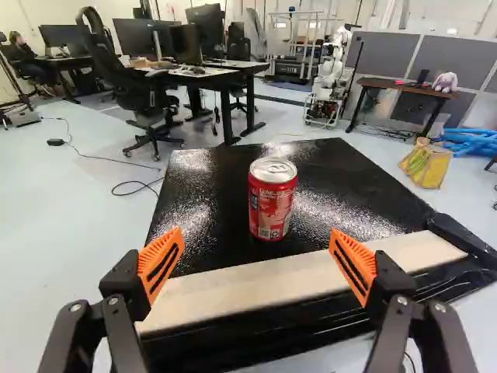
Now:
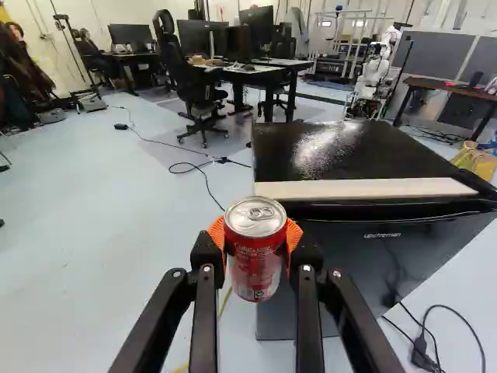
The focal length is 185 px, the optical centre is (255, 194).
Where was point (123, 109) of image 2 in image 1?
[61, 121]
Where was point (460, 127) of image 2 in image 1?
[411, 123]
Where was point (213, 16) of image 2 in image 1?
[164, 15]
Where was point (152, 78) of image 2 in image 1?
[97, 82]
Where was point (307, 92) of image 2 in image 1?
[268, 94]
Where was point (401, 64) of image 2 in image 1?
[354, 64]
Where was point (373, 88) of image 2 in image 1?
[330, 89]
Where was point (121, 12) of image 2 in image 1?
[55, 12]
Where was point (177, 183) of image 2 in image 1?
[122, 206]
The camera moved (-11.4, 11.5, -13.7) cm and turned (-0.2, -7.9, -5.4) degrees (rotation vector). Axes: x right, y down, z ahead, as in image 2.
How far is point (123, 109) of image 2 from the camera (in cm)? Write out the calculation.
Same point in image 1: (61, 121)
Lens distortion: too large to triangulate
Depth ≈ 330.8 cm
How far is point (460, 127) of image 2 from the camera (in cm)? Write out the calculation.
Same point in image 1: (411, 123)
Lens distortion: too large to triangulate
Depth ≈ 242.3 cm
